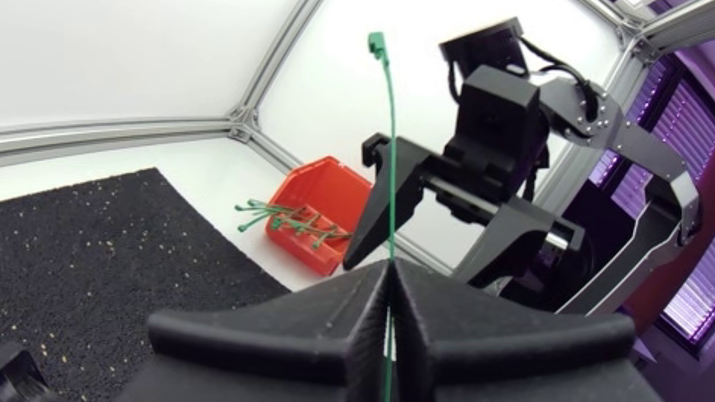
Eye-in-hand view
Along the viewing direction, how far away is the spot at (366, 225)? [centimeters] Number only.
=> 19.3
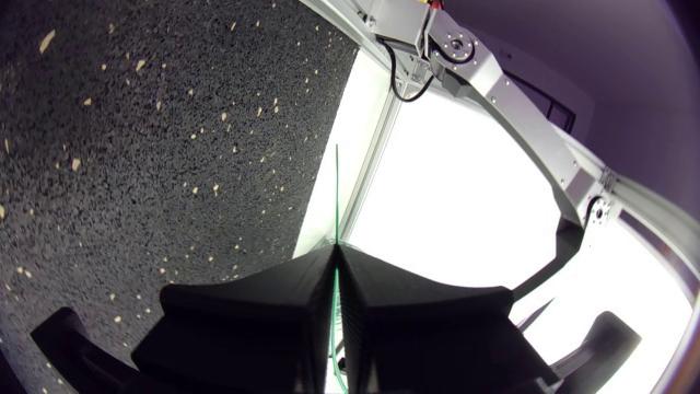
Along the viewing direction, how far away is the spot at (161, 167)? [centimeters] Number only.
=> 12.1
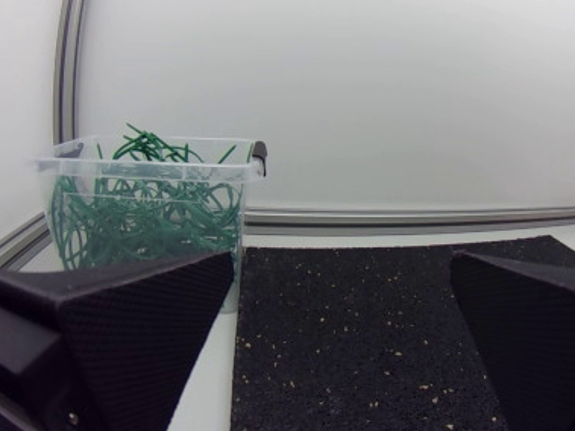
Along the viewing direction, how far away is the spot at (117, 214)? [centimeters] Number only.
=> 33.6
